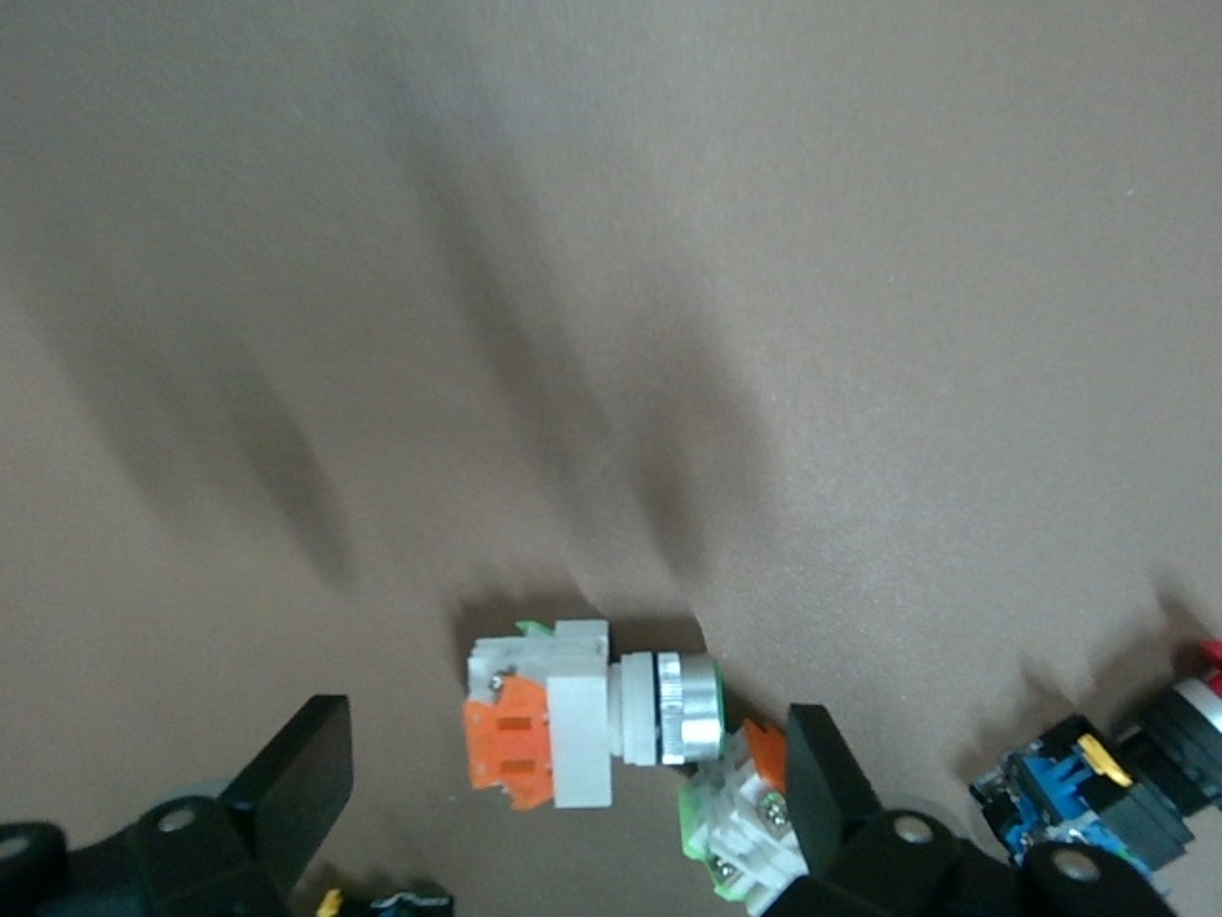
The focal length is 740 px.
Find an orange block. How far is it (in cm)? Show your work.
Location: (506, 730)
Edge pixels: (468, 746), (548, 739)
Size in pixels = sqrt((548 - 468)^2 + (746 - 739)^2) = 80 px
Actual size: about 1.9 cm
Distance = focal length * actual size / size in pixels = 740 * 1.9 / 80 = 17.6 cm
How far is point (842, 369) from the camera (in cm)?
18.0
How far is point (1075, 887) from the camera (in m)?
0.093
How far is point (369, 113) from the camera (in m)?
0.166
